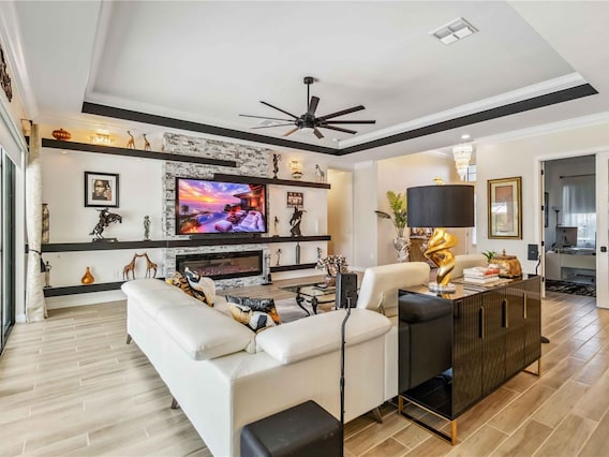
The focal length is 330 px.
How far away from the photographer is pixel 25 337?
3.80 metres

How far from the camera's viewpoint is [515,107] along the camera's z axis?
458cm

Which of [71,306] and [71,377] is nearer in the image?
[71,377]

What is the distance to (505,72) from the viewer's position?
3896 mm

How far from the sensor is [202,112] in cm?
547

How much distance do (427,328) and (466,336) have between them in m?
0.27

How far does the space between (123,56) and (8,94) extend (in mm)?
1132

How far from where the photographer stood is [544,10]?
7.59ft

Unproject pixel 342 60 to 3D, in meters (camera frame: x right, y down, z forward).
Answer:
(0.42, -1.85, 3.67)

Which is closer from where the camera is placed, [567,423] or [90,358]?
[567,423]

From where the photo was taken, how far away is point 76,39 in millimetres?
2859

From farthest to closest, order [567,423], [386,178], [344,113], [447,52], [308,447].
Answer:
[386,178] > [344,113] > [447,52] > [567,423] > [308,447]

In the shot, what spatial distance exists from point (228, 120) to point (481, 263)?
4.60 meters

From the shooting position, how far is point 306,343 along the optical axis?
1720mm

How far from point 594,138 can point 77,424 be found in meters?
6.97

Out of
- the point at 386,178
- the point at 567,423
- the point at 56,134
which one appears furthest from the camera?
the point at 386,178

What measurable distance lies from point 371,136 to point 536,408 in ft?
17.9

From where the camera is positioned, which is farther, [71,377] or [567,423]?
[71,377]

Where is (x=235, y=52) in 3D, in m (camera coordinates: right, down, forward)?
(-0.72, -1.85, 3.53)

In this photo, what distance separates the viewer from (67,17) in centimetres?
256

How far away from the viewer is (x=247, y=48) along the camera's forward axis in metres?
3.46

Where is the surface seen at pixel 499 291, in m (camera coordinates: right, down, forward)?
(1.39, 0.45, 2.32)

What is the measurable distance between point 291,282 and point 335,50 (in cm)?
470
